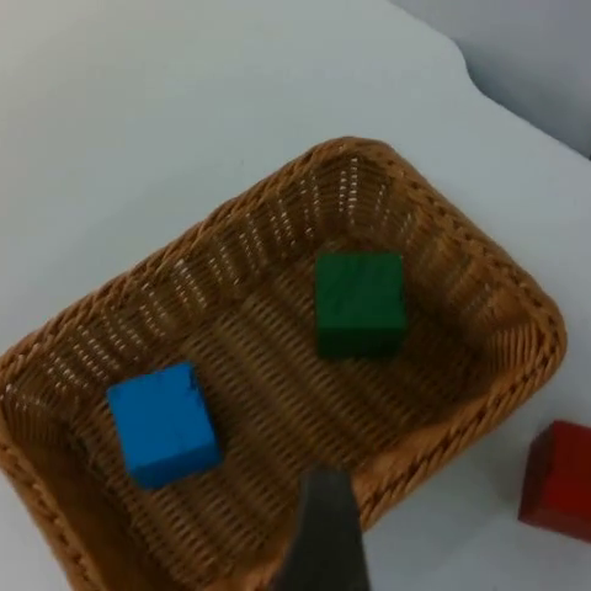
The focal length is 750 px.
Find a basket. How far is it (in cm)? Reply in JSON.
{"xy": [467, 259], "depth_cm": 44.0}
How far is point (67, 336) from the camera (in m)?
0.433
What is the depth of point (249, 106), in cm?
57.4
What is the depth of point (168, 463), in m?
0.405
